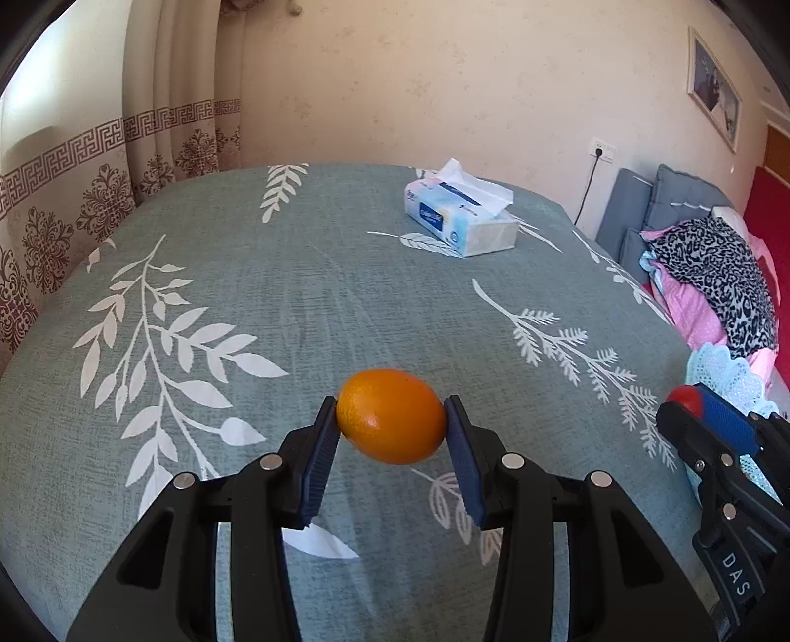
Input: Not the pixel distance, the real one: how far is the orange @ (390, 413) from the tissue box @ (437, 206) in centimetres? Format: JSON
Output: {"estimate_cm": 28.6}
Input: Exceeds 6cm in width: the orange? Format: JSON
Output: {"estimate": false}
